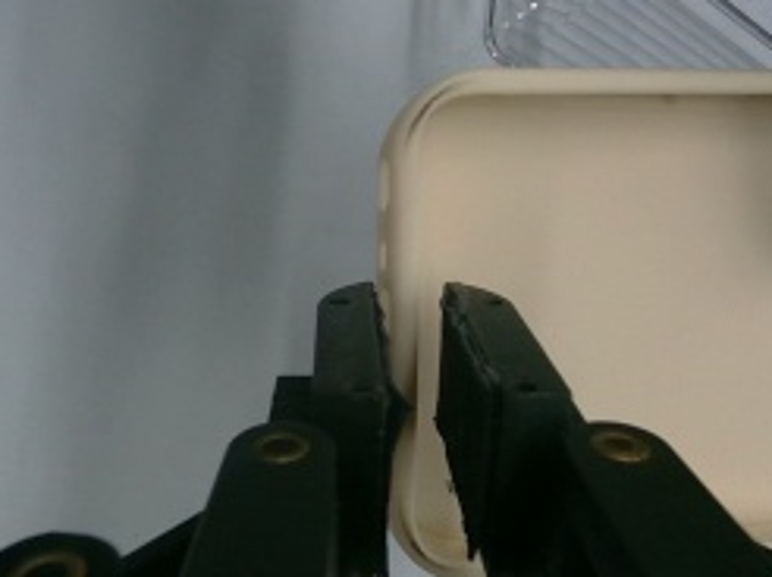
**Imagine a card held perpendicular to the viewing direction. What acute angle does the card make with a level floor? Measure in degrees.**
36

